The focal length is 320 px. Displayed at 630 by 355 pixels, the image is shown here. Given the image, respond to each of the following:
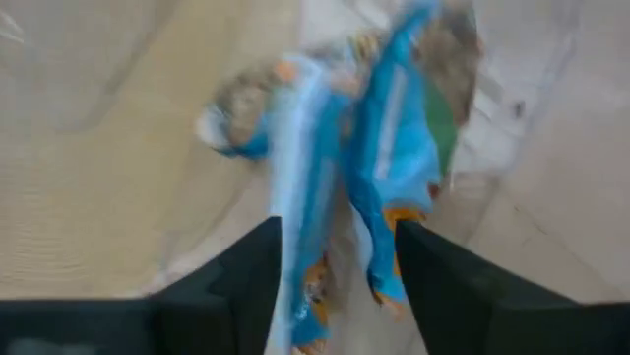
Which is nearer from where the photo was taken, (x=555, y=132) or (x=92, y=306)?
(x=92, y=306)

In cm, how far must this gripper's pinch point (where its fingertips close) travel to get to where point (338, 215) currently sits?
5.4

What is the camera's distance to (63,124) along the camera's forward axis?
7.95 inches

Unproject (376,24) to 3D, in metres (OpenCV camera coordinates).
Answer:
(0.029, -0.074, 0.151)

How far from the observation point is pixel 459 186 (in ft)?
0.495

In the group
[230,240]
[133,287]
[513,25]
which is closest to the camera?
[513,25]

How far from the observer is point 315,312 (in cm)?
13.2

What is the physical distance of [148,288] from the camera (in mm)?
198

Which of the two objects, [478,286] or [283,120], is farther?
[283,120]

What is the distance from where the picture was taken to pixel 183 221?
187 millimetres

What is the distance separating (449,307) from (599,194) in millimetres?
118

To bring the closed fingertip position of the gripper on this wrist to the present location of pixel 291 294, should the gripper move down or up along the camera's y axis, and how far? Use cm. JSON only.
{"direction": "down", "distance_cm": 2.6}

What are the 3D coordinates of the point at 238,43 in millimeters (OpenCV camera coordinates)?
(-41, -71, 168)

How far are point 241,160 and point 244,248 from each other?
0.105 metres

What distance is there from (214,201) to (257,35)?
93mm

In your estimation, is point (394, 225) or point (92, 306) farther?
point (394, 225)

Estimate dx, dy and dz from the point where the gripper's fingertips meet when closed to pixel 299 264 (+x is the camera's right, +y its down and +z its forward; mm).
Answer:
(-16, 14, 10)

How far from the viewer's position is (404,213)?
121 millimetres

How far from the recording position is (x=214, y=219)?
7.14 inches

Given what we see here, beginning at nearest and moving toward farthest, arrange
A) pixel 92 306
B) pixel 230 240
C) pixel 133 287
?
pixel 92 306
pixel 230 240
pixel 133 287

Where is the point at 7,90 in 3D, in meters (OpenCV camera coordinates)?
(-0.208, -0.059, 0.212)

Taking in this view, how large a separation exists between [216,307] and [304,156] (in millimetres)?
72

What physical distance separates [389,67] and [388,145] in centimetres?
2.8

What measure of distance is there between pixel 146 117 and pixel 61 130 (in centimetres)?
6.6

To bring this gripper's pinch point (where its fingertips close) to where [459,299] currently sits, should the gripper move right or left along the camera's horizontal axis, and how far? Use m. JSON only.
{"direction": "right", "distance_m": 0.021}

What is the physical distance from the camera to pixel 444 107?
118 mm

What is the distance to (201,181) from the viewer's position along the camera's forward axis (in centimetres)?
18.1
